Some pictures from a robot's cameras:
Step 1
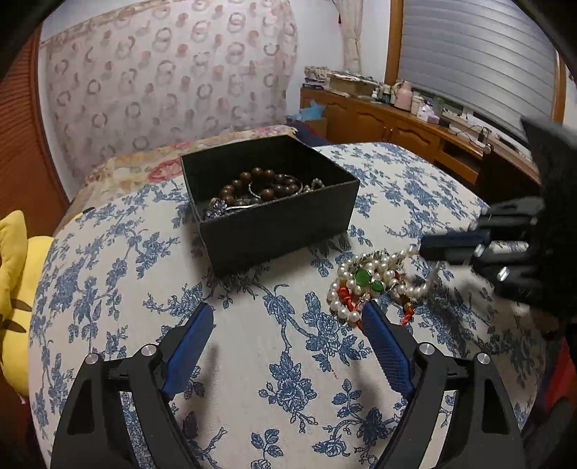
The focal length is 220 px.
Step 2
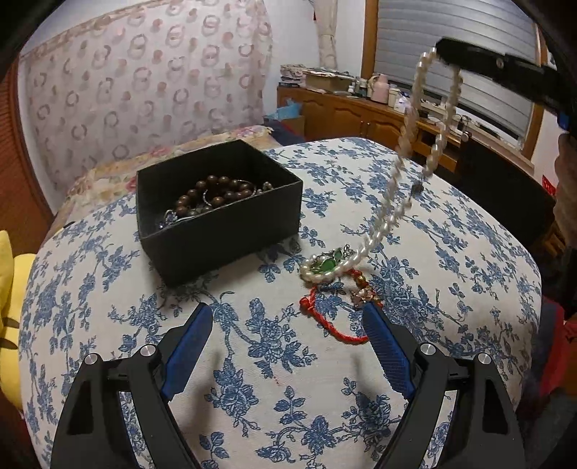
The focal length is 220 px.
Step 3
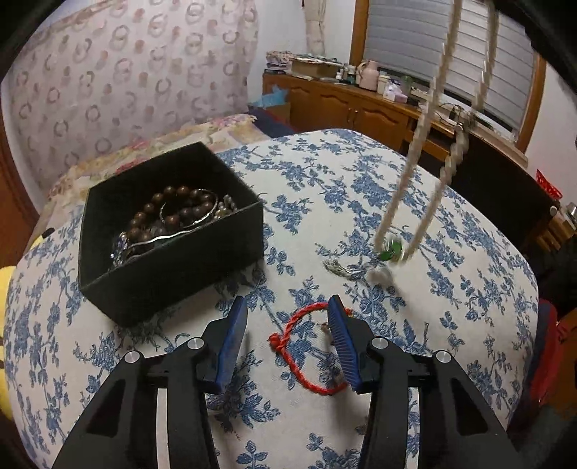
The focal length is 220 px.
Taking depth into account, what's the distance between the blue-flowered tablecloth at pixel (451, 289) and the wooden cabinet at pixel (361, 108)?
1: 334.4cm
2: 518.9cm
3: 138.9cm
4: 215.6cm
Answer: 3
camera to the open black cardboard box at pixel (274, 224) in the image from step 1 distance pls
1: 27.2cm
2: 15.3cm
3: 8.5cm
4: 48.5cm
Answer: 2
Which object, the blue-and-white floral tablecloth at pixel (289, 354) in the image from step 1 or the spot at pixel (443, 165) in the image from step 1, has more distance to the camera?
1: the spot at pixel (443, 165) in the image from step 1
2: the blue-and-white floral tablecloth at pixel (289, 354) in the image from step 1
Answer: 1
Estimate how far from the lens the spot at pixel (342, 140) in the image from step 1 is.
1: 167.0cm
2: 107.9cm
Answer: 1
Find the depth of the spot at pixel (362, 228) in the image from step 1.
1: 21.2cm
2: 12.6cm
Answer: 1
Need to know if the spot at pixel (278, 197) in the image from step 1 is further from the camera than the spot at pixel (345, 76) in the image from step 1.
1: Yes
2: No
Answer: 2
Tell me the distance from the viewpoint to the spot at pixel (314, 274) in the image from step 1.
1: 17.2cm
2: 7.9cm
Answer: 1
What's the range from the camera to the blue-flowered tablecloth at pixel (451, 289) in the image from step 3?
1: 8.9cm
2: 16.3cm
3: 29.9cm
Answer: 2
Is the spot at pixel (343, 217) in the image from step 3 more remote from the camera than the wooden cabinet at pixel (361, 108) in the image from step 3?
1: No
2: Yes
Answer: 1
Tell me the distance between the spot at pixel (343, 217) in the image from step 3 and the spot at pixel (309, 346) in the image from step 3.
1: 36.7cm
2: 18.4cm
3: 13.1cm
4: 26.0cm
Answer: 3
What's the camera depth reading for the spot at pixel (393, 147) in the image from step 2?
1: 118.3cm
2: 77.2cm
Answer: 1
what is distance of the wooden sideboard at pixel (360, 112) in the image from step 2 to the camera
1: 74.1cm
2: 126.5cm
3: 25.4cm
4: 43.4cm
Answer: 2
